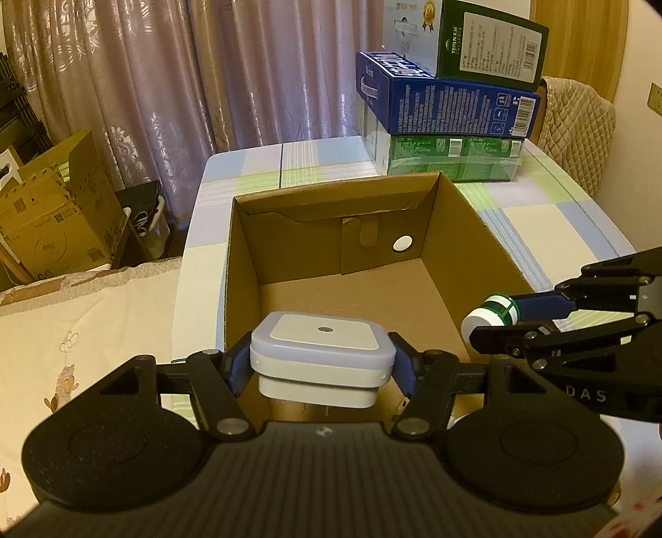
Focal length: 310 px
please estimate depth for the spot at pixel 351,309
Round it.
34 centimeters
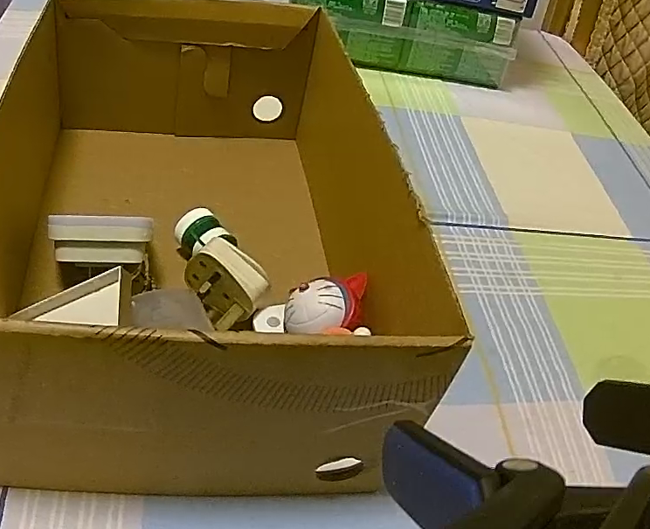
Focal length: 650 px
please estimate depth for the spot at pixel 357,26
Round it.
67 centimeters
